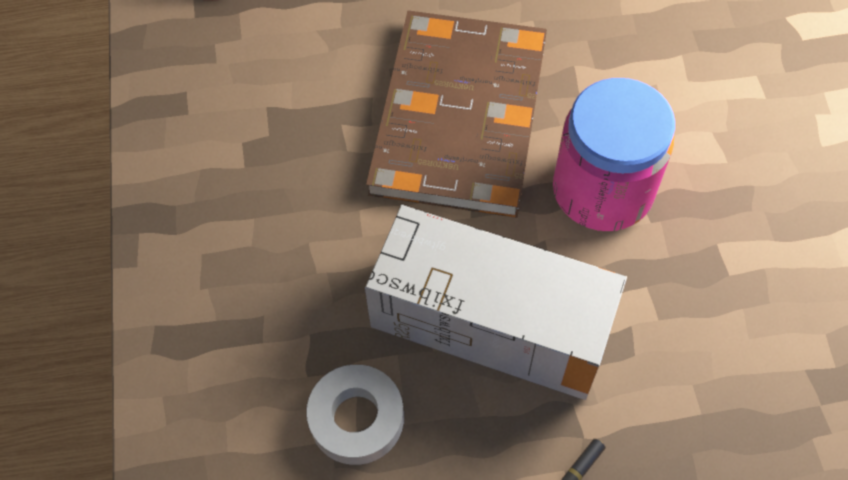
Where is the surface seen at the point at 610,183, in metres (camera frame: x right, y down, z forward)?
(0.129, -0.039, 0.723)

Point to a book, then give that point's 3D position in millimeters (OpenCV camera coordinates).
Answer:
(459,114), at (28, -99, 821)

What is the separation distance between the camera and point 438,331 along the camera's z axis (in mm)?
717

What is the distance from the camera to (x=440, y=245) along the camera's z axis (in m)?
0.709

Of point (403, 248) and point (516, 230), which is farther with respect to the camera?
point (516, 230)

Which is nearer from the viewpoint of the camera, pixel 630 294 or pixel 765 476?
pixel 765 476

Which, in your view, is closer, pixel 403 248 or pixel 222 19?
pixel 403 248

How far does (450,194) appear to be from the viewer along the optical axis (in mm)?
788

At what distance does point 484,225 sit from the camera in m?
0.795

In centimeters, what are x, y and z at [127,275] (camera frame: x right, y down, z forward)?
(-22.2, 2.7, 77.9)

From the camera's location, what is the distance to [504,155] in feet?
2.635

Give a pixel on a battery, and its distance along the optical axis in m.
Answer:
(585,460), 0.700 m

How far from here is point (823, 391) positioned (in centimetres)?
73.1

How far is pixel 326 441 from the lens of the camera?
2.295 ft

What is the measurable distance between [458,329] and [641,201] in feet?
0.555

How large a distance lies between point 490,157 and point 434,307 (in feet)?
0.535

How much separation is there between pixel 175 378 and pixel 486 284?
234 mm

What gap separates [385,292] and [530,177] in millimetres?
182

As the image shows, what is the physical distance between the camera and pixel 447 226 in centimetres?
71.6
